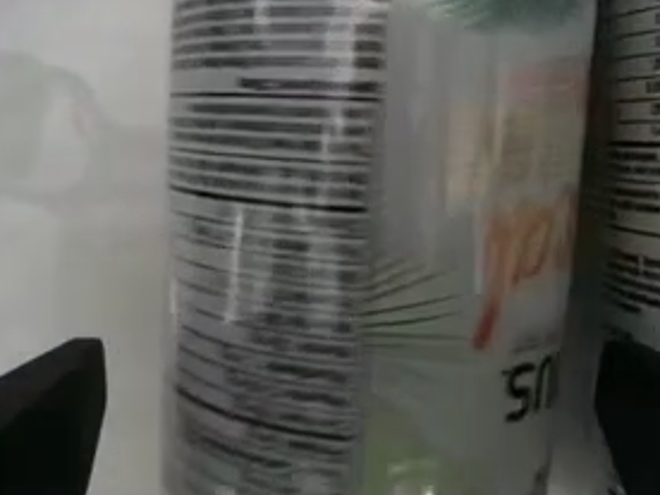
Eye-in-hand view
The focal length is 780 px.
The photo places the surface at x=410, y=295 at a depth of 3 inches.
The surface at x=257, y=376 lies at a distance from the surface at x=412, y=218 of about 1 inch.
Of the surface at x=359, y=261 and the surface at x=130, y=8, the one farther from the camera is the surface at x=130, y=8.
